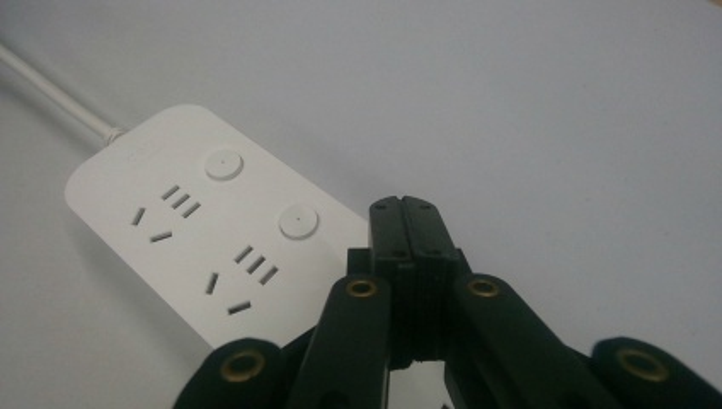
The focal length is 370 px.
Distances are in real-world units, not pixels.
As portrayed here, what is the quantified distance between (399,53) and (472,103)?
6.0 cm

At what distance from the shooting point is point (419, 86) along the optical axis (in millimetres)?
227

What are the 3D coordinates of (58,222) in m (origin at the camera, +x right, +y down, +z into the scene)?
(-0.141, 0.008, 0.171)

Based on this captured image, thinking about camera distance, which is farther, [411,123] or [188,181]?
[411,123]

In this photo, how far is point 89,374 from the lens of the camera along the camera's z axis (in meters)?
0.139

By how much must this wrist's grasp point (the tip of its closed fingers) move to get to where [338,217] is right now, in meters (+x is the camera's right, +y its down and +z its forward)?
(-0.017, -0.002, 0.030)

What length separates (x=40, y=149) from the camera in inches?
7.59

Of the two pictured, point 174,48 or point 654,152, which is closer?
point 654,152

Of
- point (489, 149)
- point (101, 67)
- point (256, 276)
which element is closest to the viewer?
point (256, 276)

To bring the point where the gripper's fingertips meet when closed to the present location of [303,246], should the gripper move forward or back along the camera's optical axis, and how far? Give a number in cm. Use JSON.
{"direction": "forward", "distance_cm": 2.4}

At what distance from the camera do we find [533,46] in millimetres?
251

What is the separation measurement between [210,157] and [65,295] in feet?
0.276

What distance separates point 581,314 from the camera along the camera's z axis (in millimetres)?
158

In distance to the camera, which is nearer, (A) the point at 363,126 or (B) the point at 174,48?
(A) the point at 363,126

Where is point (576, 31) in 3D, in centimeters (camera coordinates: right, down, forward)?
(15.4, -12.3, 26.1)

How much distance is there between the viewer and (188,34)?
0.808 ft

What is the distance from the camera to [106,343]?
0.145 metres

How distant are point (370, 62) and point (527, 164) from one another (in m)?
0.115

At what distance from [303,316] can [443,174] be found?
10.8cm

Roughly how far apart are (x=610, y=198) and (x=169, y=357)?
0.713ft

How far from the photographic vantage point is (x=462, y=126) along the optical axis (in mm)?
211

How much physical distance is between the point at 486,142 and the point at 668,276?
0.105 meters

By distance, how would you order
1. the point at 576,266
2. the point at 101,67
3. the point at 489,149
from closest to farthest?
1. the point at 576,266
2. the point at 489,149
3. the point at 101,67

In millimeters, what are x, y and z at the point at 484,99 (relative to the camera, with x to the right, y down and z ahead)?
(75, -63, 223)

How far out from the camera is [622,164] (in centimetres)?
20.0

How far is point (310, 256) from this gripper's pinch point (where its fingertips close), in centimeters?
3.6

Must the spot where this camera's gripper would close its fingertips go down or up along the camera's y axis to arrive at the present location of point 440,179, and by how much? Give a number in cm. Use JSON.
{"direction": "up", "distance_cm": 1.9}
